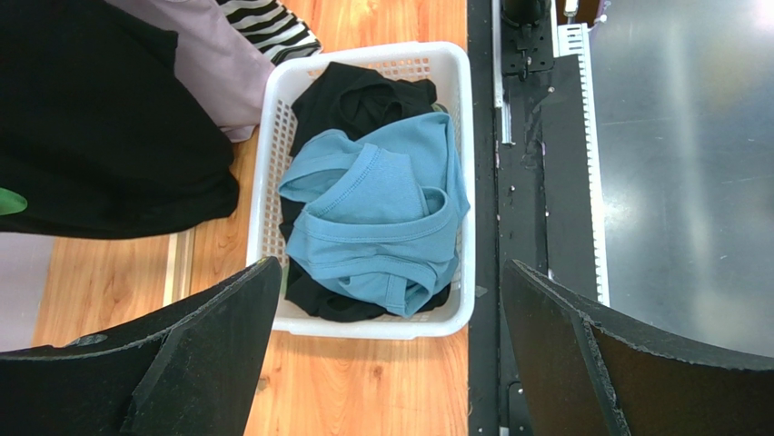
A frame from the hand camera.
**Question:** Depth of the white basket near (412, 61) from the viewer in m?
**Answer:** 0.49

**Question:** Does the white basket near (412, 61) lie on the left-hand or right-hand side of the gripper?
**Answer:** right

